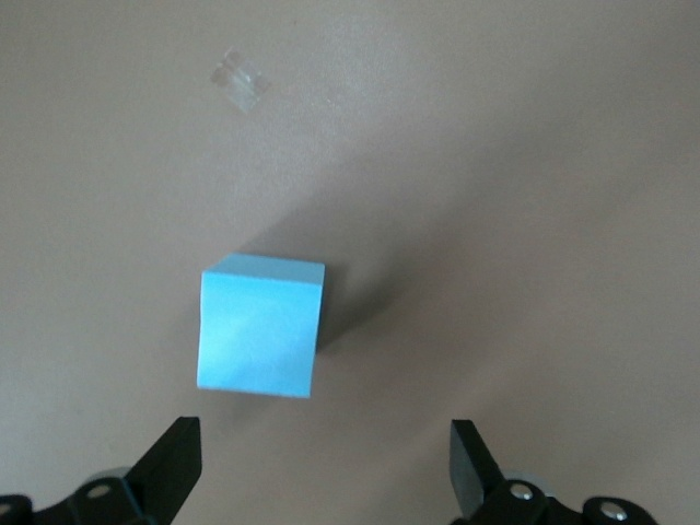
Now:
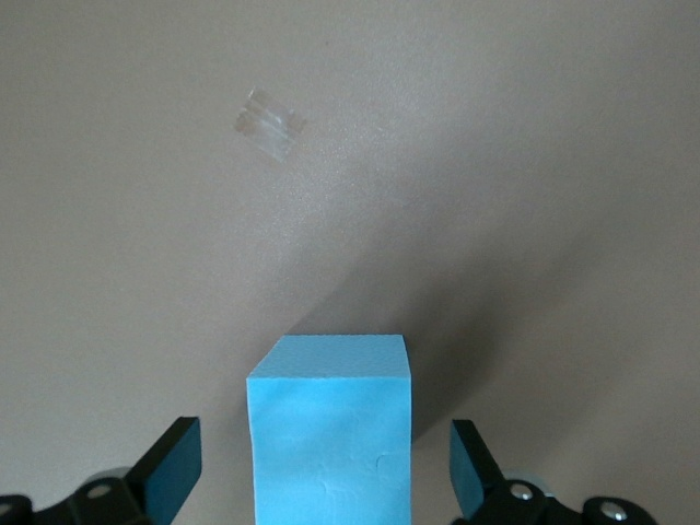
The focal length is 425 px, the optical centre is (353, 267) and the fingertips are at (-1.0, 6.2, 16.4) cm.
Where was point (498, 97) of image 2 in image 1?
[422, 91]
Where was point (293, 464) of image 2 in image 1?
[230, 340]
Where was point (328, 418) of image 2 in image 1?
[259, 308]
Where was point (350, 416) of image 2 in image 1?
[275, 308]
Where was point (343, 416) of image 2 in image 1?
[271, 308]
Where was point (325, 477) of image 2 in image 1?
[252, 351]
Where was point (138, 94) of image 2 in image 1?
[129, 33]
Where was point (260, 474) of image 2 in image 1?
[205, 344]
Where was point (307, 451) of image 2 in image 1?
[241, 331]
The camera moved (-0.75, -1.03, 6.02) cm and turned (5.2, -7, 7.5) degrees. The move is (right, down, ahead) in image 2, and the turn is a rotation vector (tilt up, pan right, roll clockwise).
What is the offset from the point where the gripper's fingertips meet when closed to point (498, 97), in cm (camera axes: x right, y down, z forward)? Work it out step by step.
In image 1: (422, 91)
Lens distortion: small
Without the rotation = (422, 91) rotated by (-5.2, 7, -7.5) degrees = (452, 120)
Shift in x = 452 - 498 = -46 px
Pixels from centre = 452 - 353 = 99 px
Depth = (focal length · move right - pixels from centre · move ahead) / shift = (425 · (-0.75) - 99 · 6.02) / (-46) = (-318.75 - 595.98) / (-46) = -914.73 / (-46) = 19.9 cm
Right of the camera = (x - centre x) · depth / focal length = (498 - 353) · 19.9 / 425 = 6.8 cm
Down from the camera = (y - centre y) · depth / focal length = (97 - 267) · 19.9 / 425 = -8.0 cm
Offset = (right, down, depth) - fingertips = (6.8, -8.0, 19.9) - (-1.0, 6.2, 16.4) = (7.8, -14.2, 3.5) cm
Between the fingers? no
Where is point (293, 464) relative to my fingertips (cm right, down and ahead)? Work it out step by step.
In image 1: (230, 340)
Lens distortion: small
Without the rotation = (230, 340) rotated by (-5.2, 7, -7.5) degrees = (295, 390)
Shift in y = 390 - 464 = -74 px
Pixels from centre = 390 - 267 = 123 px
Depth = (focal length · move down - pixels from centre · move ahead) / shift = (425 · (-1.03) - 123 · 6.02) / (-74) = (-437.75 - 740.46) / (-74) = -1178.21 / (-74) = 15.9 cm
Right of the camera = (x - centre x) · depth / focal length = (293 - 353) · 15.9 / 425 = -2.2 cm
Down from the camera = (y - centre y) · depth / focal length = (464 - 267) · 15.9 / 425 = 7.4 cm
Offset = (right, down, depth) - fingertips = (-2.2, 7.4, 15.9) - (-1.0, 6.2, 16.4) = (-1.2, 1.2, -0.5) cm
Between the fingers? maybe
